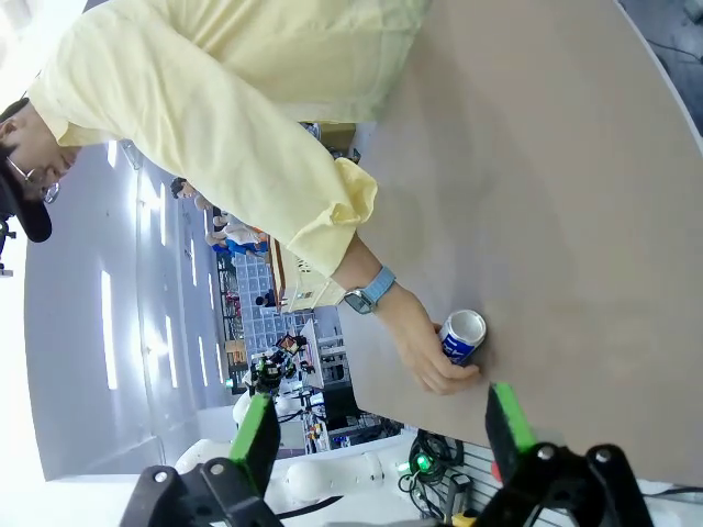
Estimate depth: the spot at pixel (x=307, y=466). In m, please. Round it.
0.97 m
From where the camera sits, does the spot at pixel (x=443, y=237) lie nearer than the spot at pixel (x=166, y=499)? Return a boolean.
false
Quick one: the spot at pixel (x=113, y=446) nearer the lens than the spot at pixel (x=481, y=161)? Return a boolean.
false
